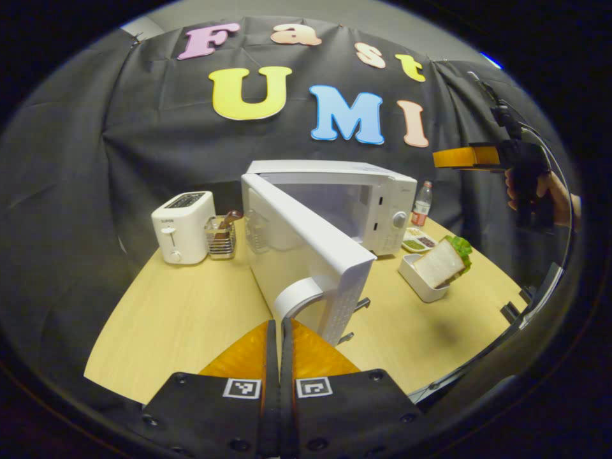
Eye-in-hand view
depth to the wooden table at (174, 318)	0.312 metres
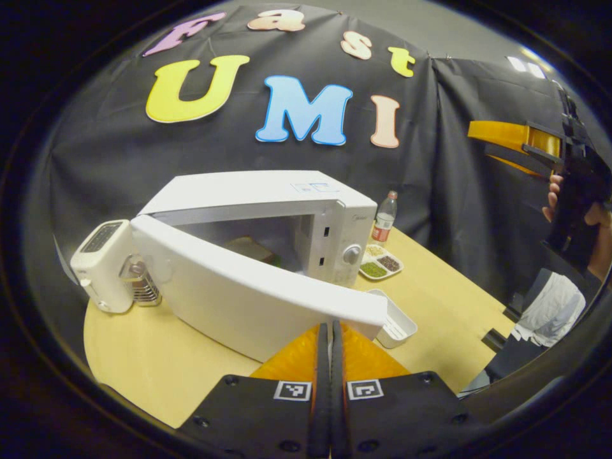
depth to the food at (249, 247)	0.501 metres
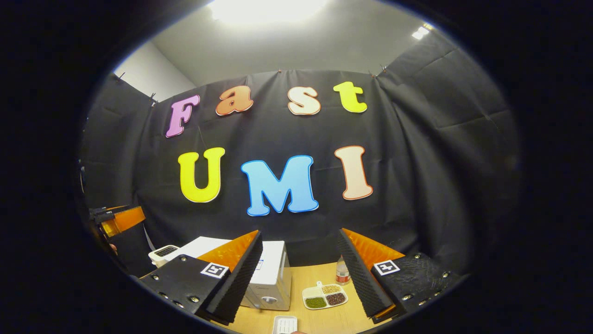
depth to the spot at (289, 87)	0.737 metres
